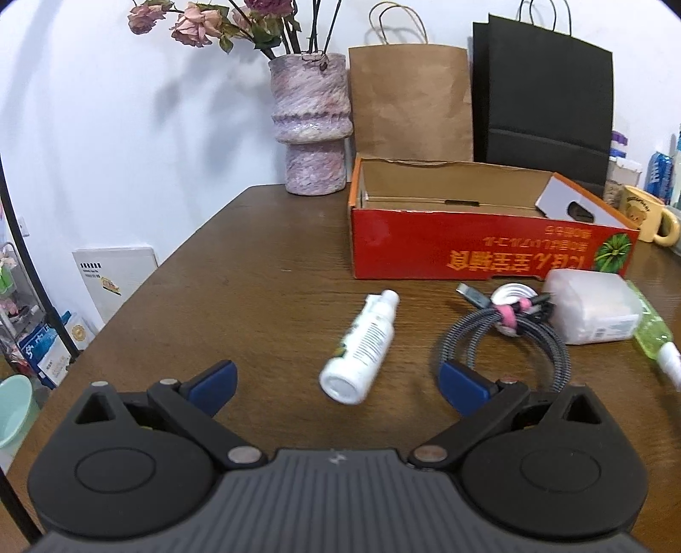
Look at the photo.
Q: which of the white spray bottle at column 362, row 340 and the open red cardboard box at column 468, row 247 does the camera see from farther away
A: The open red cardboard box.
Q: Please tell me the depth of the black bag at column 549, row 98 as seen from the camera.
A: 36.3 centimetres.
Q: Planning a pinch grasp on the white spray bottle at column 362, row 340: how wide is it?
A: 2.9 centimetres.
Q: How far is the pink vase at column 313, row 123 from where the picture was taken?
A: 44.3 centimetres.
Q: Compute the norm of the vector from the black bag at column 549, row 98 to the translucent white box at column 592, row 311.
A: 39.6 centimetres.
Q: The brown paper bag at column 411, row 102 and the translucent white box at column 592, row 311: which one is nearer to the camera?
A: The translucent white box.
